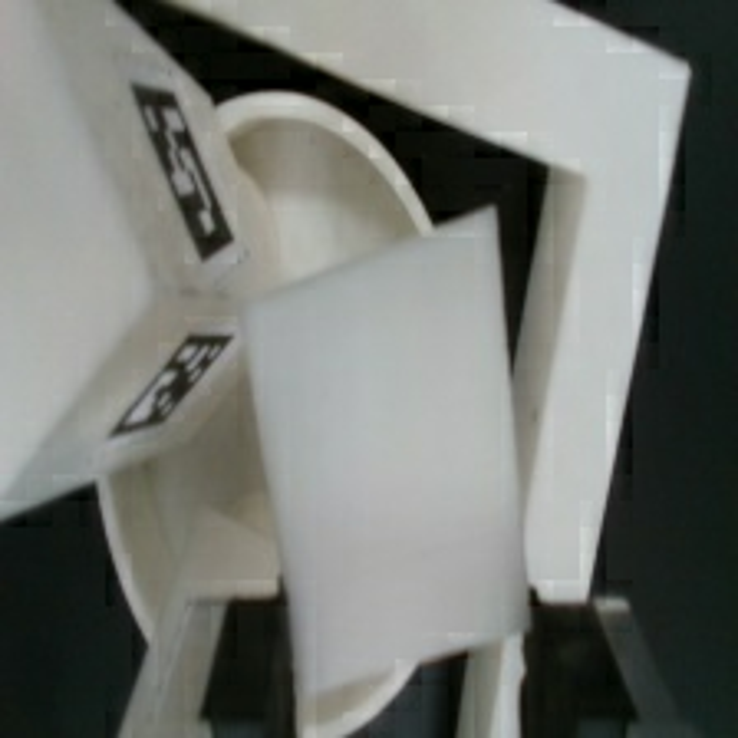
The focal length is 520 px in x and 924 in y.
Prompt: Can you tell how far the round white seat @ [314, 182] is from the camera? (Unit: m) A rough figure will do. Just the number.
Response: 0.15

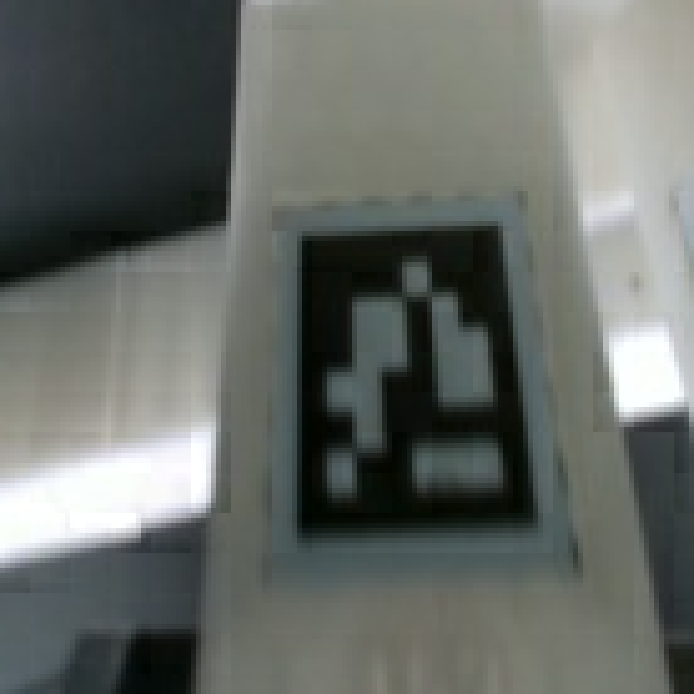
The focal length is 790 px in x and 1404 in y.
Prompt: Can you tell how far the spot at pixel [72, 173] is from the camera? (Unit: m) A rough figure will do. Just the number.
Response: 0.18

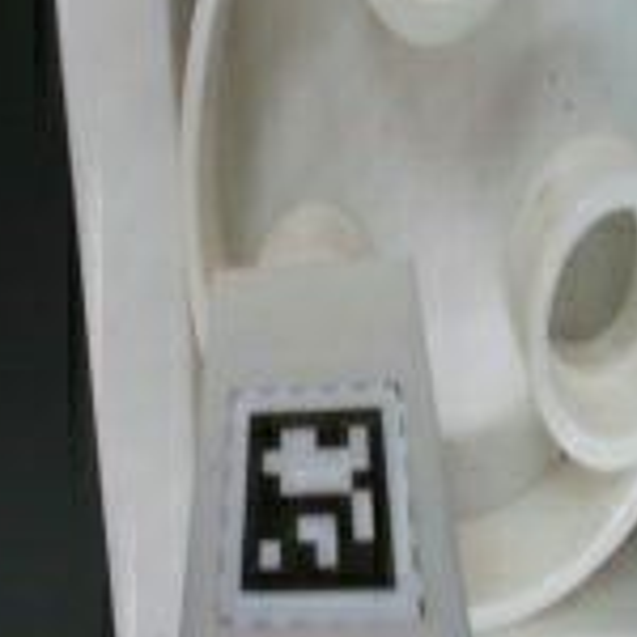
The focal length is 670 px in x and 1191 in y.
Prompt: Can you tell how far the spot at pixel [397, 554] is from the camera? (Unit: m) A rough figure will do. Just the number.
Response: 0.08

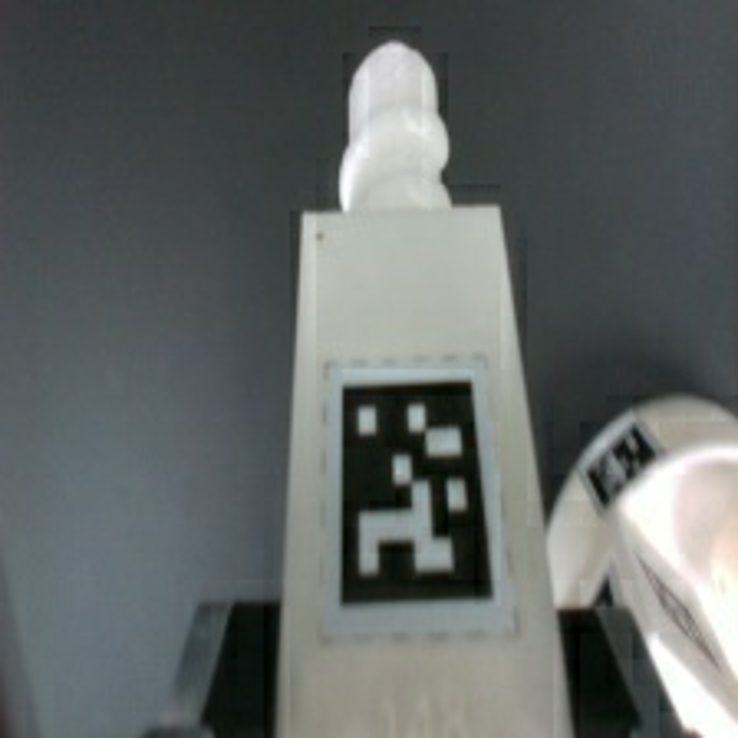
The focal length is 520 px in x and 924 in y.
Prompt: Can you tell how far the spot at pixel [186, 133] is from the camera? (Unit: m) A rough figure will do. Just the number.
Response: 0.19

